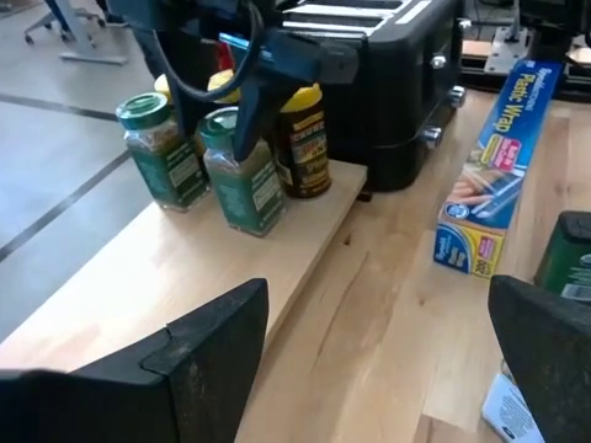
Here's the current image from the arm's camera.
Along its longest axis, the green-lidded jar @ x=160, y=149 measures 11.2 centimetres.
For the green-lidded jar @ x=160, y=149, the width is 5.1 centimetres.
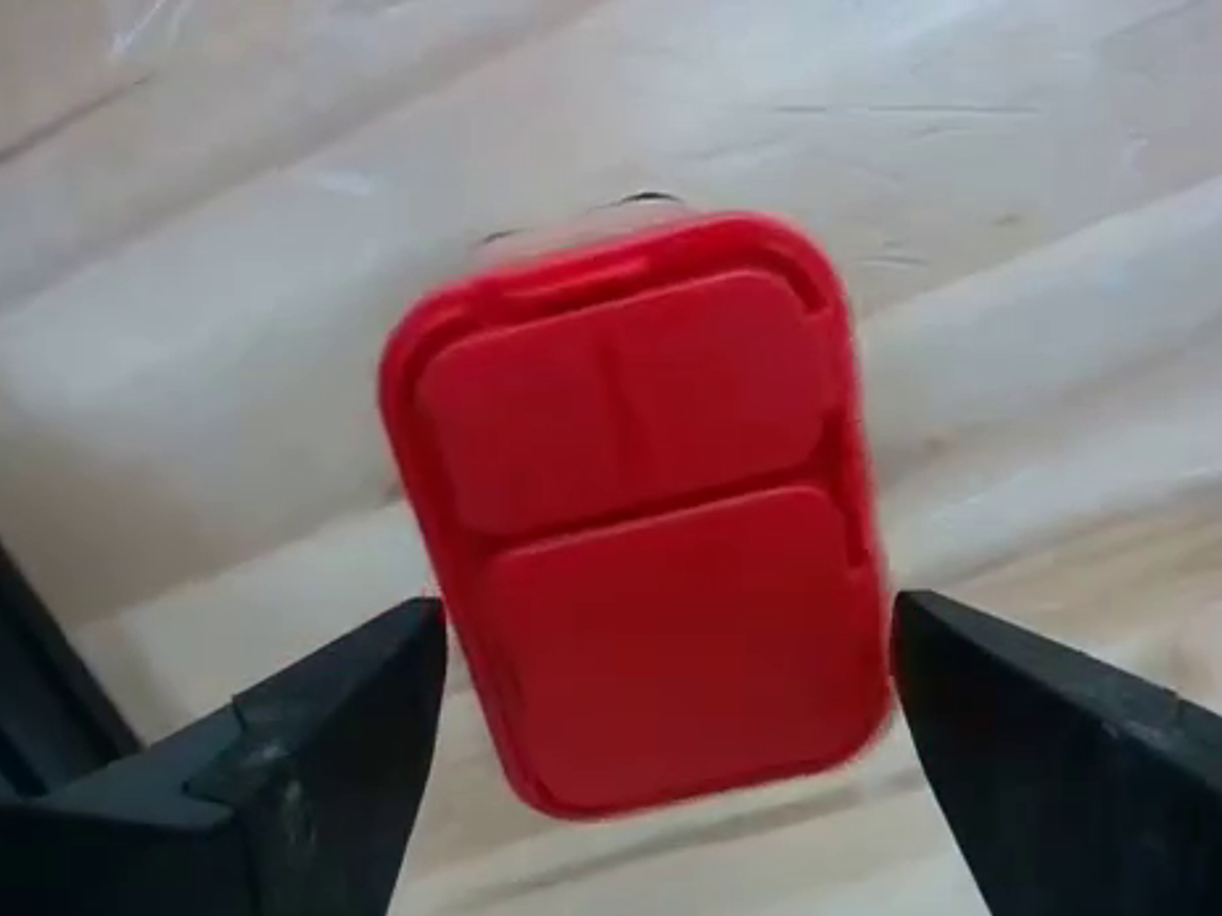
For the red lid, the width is 4.9 centimetres.
